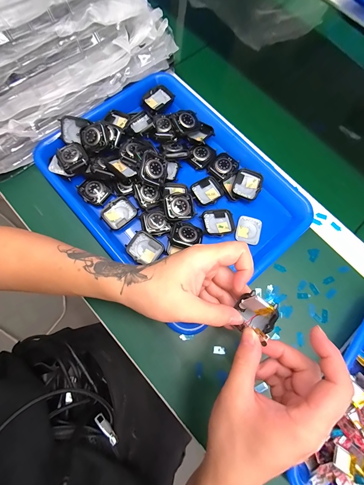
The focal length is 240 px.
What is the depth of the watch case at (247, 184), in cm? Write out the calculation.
Opposite edges: (250, 170), (242, 199)
True size ≈ 4.3 cm
Size in pixels = sqrt((250 - 242)^2 + (199 - 170)^2) = 30 px
Distance = focal length * true size / size in pixels = 240 * 4.3 / 30 = 34.4 cm
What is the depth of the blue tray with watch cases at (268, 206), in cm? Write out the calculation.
Opposite edges: (89, 111), (260, 275)
True size ≈ 33.4 cm
Size in pixels = sqrt((260 - 89)^2 + (275 - 111)^2) = 237 px
Distance = focal length * true size / size in pixels = 240 * 33.4 / 237 = 33.8 cm
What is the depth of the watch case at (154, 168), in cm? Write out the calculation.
Opposite edges: (152, 150), (152, 185)
True size ≈ 4.8 cm
Size in pixels = 185 - 150 = 35 px
Distance = focal length * true size / size in pixels = 240 * 4.8 / 35 = 32.9 cm
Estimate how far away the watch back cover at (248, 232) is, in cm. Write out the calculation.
Opposite edges: (254, 218), (248, 244)
True size ≈ 3.8 cm
Size in pixels = sqrt((254 - 248)^2 + (244 - 218)^2) = 27 px
Distance = focal length * true size / size in pixels = 240 * 3.8 / 27 = 33.8 cm
